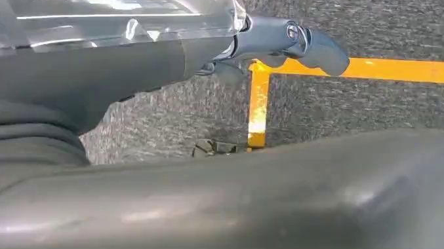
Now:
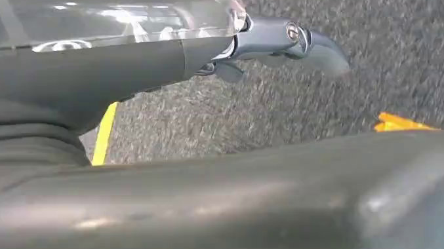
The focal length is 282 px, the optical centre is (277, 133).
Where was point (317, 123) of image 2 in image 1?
[274, 93]
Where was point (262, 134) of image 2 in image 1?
[226, 119]
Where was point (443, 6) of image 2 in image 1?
out of view
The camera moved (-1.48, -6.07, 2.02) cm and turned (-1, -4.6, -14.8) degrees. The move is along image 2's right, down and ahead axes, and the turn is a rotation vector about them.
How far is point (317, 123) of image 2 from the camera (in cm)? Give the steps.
In image 1: (274, 93)
Lens distortion: small
Corrected for the turn = (274, 93) rotated by (1, 4.6, 14.8) degrees = (307, 91)
Parallax in y = 91 - 123 = -32 px
Pixels from centre = 91 - 133 = -42 px
Depth = (focal length * move down - pixels from centre * move ahead) / parallax = (282 * (-6.07) - (-42) * 2.02) / (-32) = (-1711.74 - (-84.84)) / (-32) = -1626.9 / (-32) = 50.8 cm
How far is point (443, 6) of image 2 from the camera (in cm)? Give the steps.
In image 1: out of view, so can't triangulate
Depth by eye: about 40.8 cm
